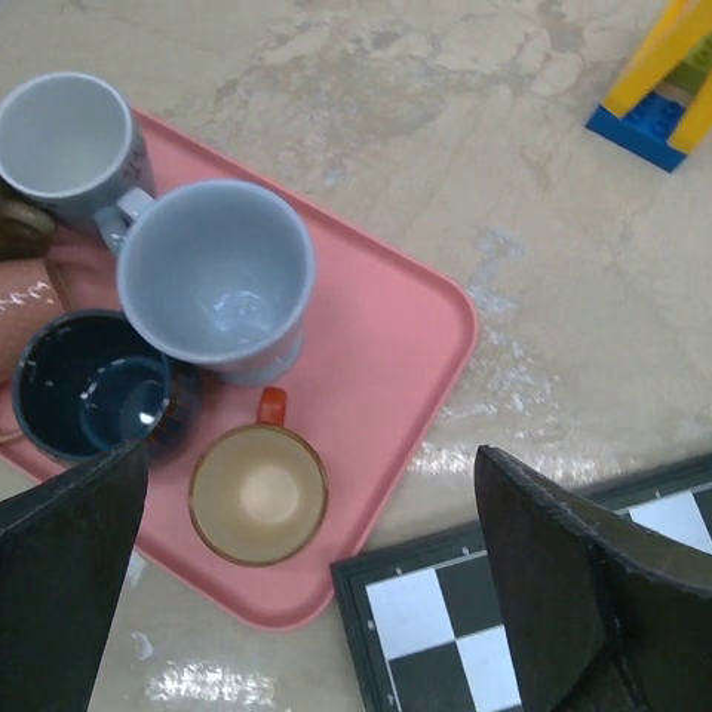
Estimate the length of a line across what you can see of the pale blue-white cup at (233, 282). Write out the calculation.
Physical size ≈ 8.5 cm
Edge pixels: (117, 282), (313, 282)
Apparent size = 313 - 117 = 196 px
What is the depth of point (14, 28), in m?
0.405
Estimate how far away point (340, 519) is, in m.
0.315
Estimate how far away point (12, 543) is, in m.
0.086
